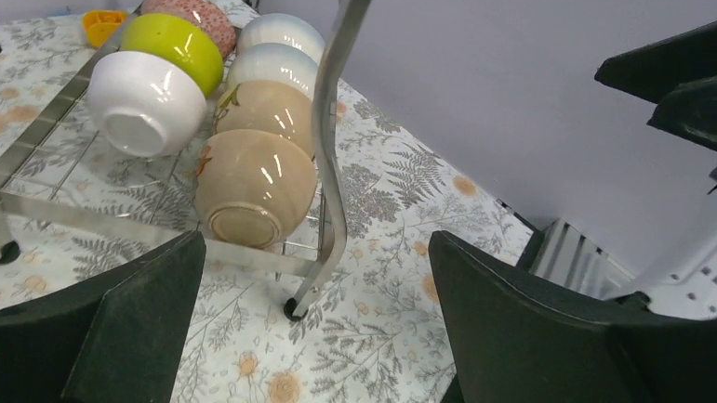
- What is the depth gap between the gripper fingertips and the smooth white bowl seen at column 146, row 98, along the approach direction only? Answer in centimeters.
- 19.8 cm.
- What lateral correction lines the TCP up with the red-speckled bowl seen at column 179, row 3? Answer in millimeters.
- Left: 160 mm.
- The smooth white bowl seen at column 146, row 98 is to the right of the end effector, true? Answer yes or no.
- No.
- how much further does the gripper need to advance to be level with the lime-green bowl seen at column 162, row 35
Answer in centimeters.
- 28.8 cm.
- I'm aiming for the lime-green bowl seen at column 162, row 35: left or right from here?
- Left.
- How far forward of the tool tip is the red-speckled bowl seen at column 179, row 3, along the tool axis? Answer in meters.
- 0.356 m.
